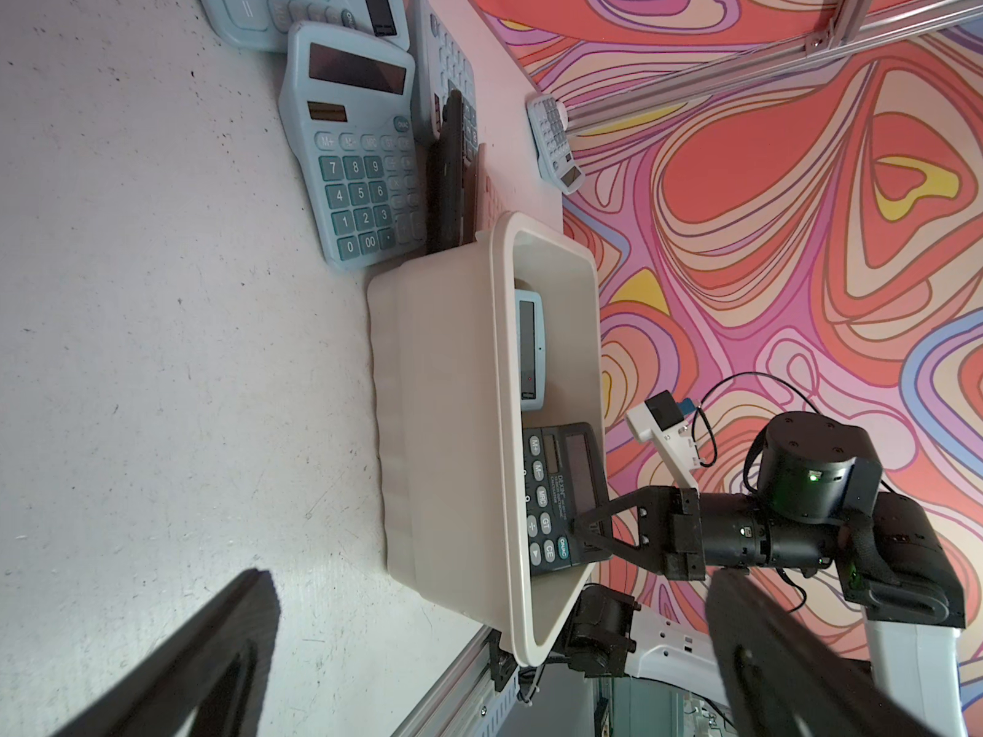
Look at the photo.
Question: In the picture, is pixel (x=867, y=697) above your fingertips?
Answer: no

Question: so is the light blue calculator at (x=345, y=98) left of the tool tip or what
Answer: yes

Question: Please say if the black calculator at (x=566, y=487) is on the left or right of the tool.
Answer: right

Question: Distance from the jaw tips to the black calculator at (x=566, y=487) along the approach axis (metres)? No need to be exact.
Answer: 0.24 m

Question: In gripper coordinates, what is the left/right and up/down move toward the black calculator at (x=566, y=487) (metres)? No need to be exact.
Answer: right by 0.05 m and down by 0.19 m

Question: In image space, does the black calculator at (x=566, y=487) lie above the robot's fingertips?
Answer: yes

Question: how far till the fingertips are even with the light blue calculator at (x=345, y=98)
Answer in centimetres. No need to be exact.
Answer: 28 cm

